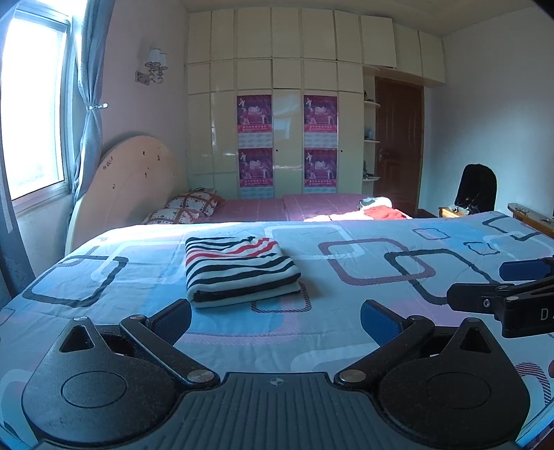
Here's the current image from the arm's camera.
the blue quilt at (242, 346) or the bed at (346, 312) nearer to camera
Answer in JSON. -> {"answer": "blue quilt"}
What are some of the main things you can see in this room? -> Bed, striped cloth, cupboards, curtains, posters, door, window
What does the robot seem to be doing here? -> It appears to be folding or handling a striped piece of clothing laid out on a bed.
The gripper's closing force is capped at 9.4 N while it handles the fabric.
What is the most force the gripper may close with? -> The gripper may close with at most 9.4 N.
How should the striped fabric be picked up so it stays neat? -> Grip it gently by the edges and lift it slowly so the folds don't come loose.
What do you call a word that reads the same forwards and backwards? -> A word that reads the same in both directions is called a palindrome.
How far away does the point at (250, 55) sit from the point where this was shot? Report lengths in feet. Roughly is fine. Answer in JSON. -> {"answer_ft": 8}
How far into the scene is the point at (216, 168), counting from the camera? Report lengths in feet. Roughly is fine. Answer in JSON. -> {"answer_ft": 10}
